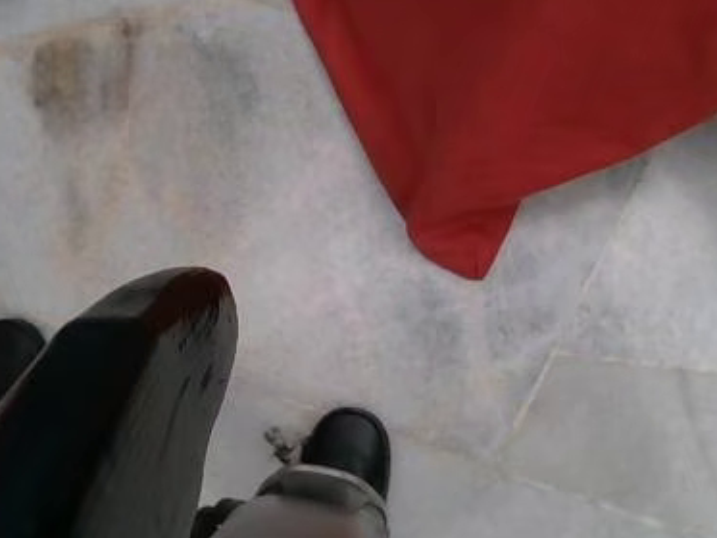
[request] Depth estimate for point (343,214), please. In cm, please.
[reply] 65.0 centimeters
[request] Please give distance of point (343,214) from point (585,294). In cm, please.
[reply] 20.7 centimeters
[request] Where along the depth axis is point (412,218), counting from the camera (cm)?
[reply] 59.0 centimeters
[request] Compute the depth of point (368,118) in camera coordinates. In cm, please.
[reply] 61.1 centimeters
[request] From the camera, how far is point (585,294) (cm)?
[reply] 62.6 centimeters
